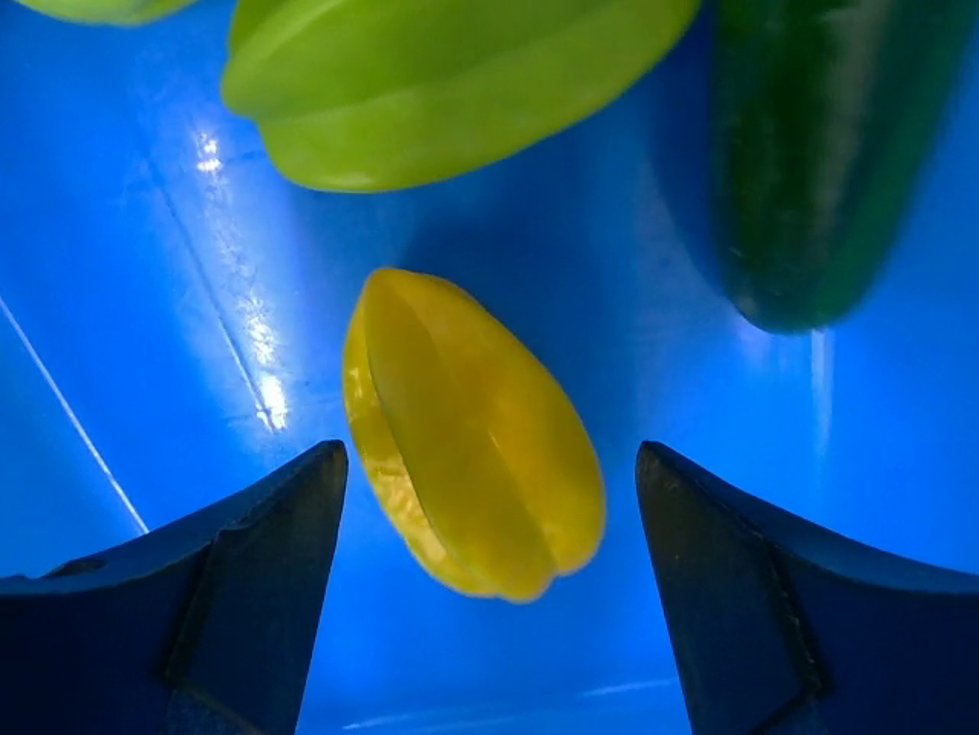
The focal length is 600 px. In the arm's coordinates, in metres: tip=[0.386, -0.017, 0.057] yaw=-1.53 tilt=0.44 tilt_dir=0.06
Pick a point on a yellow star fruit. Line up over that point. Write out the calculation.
Yellow star fruit: pixel (467, 431)
Spot straight below the gripper: (488, 452)
Error right in the picture ≈ -0.005 m
Error up in the picture ≈ 0.009 m
Picture right, in the arm's axes = (cos(yaw), sin(yaw)) = (cos(-1.53), sin(-1.53)) = (0.041, -0.999)
Picture up, in the arm's axes = (-sin(yaw), cos(yaw)) = (0.999, 0.041)
Move = error right · picture right + error up · picture up = -0.005 · (0.041, -0.999) + 0.009 · (0.999, 0.041) = (0.009, 0.005) m
Target = tip + move = (0.386, -0.017) + (0.009, 0.005) = (0.395, -0.012) m
Length of the move = √(0.009² + 0.005²) = 0.010 m
Lined up before moving (within 0.02 m)? 0.010 < 0.02, so yes
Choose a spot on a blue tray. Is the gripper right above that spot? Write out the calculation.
Blue tray: pixel (153, 277)
Spot straight below the gripper: (488, 452)
Error right in the picture ≈ -0.099 m
Error up in the picture ≈ 0.034 m
Picture right, in the arm's axes = (cos(yaw), sin(yaw)) = (cos(-1.53), sin(-1.53)) = (0.041, -0.999)
Picture up, in the arm's axes = (-sin(yaw), cos(yaw)) = (0.999, 0.041)
Move = error right · picture right + error up · picture up = -0.099 · (0.041, -0.999) + 0.034 · (0.999, 0.041) = (0.030, 0.100) m
Target = tip + move = (0.386, -0.017) + (0.030, 0.100) = (0.416, 0.083) m
Length of the move = √(0.030² + 0.100²) = 0.104 m
Lined up (within 0.02 m)? 0.104 ≥ 0.02, so no
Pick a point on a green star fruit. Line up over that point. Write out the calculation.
Green star fruit: pixel (442, 77)
Spot straight below the gripper: (488, 452)
Error right in the picture ≈ -0.007 m
Error up in the picture ≈ 0.084 m
Picture right, in the arm's axes = (cos(yaw), sin(yaw)) = (cos(-1.53), sin(-1.53)) = (0.041, -0.999)
Picture up, in the arm's axes = (-sin(yaw), cos(yaw)) = (0.999, 0.041)
Move = error right · picture right + error up · picture up = -0.007 · (0.041, -0.999) + 0.084 · (0.999, 0.041) = (0.084, 0.010) m
Target = tip + move = (0.386, -0.017) + (0.084, 0.010) = (0.470, -0.007) m
Length of the move = √(0.084² + 0.010²) = 0.085 m
Lined up before moving (within 0.02 m)? 0.085 ≥ 0.02, so no
